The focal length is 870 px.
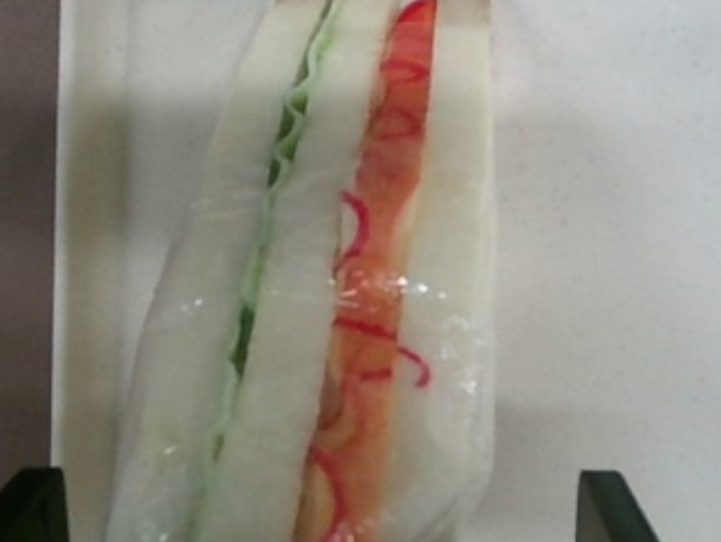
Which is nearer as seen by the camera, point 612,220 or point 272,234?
point 272,234

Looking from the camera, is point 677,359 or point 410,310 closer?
point 410,310

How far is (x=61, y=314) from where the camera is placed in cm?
20.2

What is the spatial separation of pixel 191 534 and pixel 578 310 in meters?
0.11

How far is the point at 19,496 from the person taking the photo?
140 mm

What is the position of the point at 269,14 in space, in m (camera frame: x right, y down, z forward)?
(-0.019, -0.055, 0.183)

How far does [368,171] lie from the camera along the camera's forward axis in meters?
0.15

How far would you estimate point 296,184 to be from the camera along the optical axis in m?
0.15

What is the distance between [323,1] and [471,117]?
4.6 centimetres

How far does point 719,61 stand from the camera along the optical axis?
0.18m

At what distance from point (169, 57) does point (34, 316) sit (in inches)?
2.89

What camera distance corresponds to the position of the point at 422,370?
13.6 centimetres

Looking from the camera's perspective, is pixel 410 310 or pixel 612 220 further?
pixel 612 220

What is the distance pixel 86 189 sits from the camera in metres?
0.20

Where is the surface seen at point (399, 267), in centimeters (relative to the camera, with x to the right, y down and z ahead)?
(0.7, -0.1, 14.4)

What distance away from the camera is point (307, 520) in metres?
0.12

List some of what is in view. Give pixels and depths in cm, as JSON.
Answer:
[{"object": "sandwich", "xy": [321, 375], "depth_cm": 13.5}]

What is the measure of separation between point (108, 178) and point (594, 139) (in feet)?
0.36
